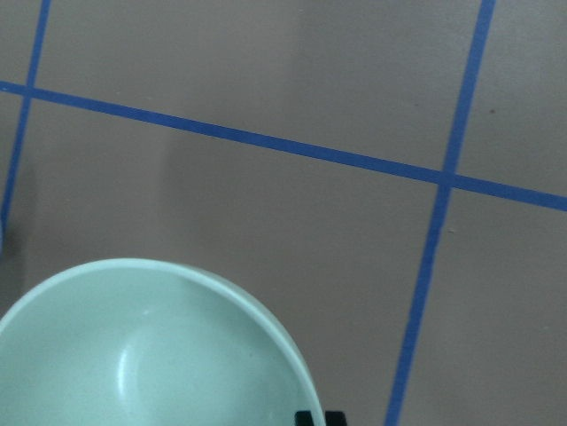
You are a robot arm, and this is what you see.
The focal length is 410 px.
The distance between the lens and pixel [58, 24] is 0.39 metres.
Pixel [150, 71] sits 0.37 metres from the camera.
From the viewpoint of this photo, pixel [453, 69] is 0.31 metres away.
